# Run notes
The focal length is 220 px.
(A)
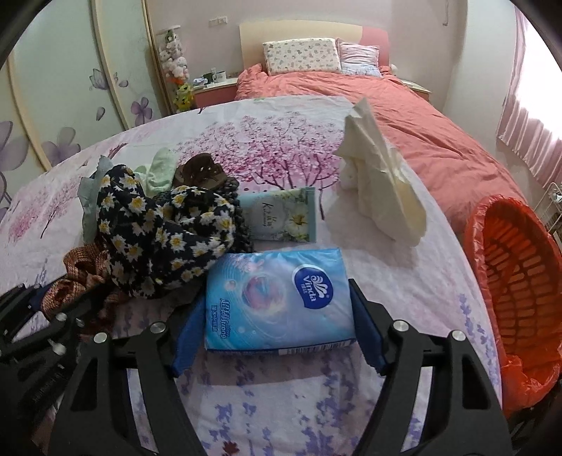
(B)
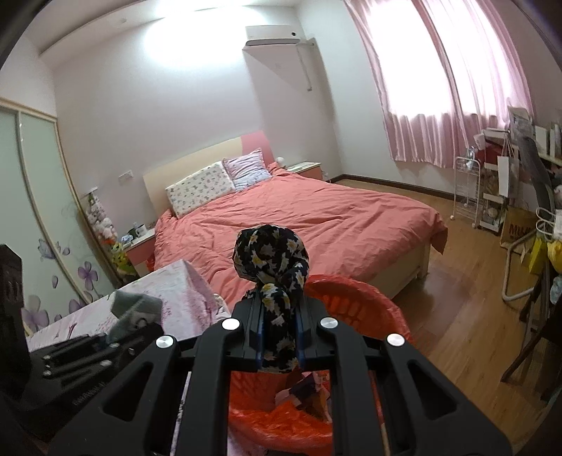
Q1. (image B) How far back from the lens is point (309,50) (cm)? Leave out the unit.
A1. 233.9

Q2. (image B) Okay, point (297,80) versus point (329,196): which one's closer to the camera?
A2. point (329,196)

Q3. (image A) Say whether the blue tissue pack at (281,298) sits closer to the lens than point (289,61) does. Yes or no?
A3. Yes.

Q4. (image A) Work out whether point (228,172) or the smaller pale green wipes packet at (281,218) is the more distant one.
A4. point (228,172)

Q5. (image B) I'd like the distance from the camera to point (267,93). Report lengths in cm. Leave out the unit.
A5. 232.4

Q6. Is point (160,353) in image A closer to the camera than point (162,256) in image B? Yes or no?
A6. Yes.

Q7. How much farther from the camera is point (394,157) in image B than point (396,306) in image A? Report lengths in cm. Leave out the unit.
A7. 206.0

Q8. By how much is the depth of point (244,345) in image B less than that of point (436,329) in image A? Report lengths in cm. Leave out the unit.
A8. 2.6

